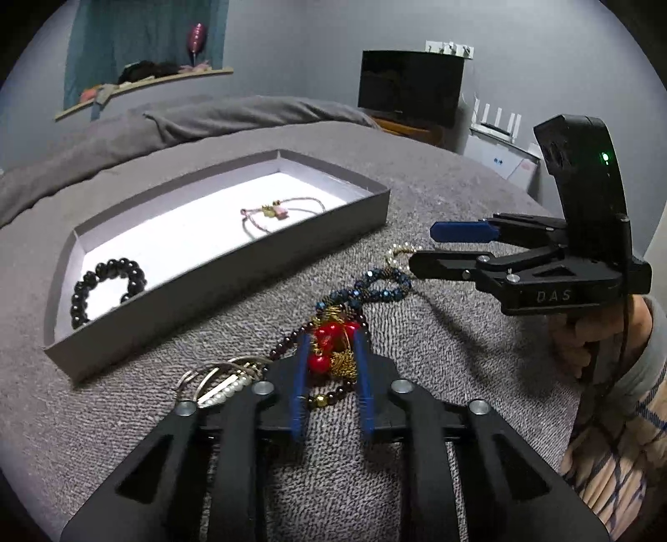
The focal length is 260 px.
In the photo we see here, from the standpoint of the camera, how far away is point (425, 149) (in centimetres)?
54.7

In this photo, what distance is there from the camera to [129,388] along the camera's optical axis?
0.096 m

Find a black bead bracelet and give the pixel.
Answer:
(109, 288)

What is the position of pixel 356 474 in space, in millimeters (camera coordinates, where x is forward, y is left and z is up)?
(89, -10, -89)

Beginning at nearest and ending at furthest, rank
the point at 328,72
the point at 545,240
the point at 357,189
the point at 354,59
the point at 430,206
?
the point at 545,240 < the point at 357,189 < the point at 430,206 < the point at 354,59 < the point at 328,72

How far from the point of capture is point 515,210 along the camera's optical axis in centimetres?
35.5

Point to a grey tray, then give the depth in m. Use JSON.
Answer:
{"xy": [234, 267], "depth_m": 0.143}

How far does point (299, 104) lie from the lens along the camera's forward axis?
710 mm

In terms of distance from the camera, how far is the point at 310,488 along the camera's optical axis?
0.263 feet

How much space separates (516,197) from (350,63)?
75.93 inches

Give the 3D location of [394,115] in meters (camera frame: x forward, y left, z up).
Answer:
(1.334, -0.372, 0.988)

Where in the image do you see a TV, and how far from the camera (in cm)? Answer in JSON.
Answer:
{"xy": [411, 88], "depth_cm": 115.0}

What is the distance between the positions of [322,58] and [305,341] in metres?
2.554

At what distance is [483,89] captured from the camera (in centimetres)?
94.1

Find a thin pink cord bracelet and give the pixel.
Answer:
(279, 213)

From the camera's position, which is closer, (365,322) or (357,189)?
(365,322)

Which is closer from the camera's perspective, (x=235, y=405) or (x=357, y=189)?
(x=235, y=405)

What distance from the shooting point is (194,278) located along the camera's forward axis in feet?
0.414

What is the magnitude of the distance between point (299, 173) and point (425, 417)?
12.29 inches

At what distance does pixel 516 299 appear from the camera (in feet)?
0.331

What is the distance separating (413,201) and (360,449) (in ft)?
0.875
